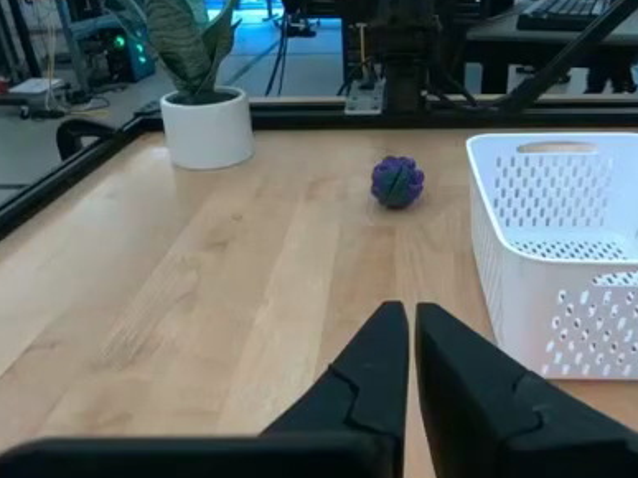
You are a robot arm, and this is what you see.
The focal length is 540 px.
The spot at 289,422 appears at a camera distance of 6cm.
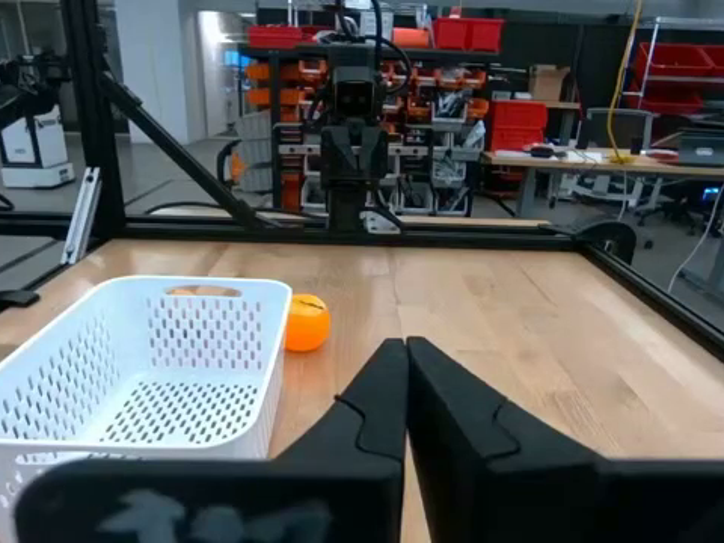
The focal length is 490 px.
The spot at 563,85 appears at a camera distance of 365cm.
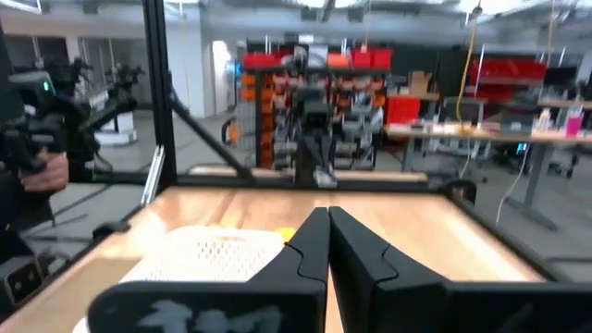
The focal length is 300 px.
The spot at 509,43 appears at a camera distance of 416cm.
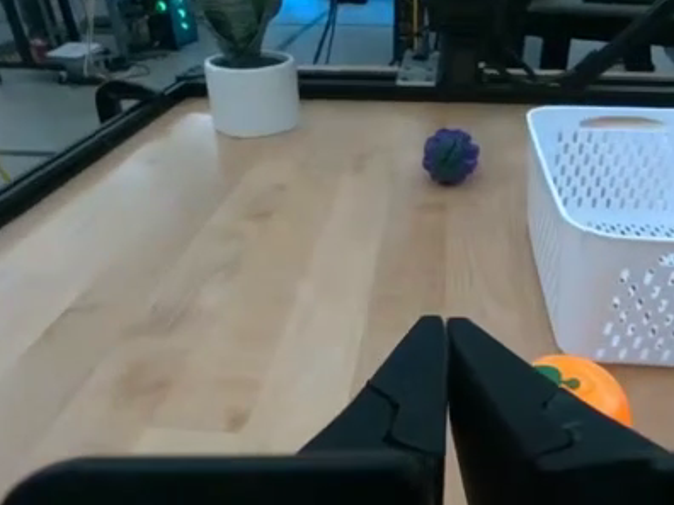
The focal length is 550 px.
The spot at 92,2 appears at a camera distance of 367cm.
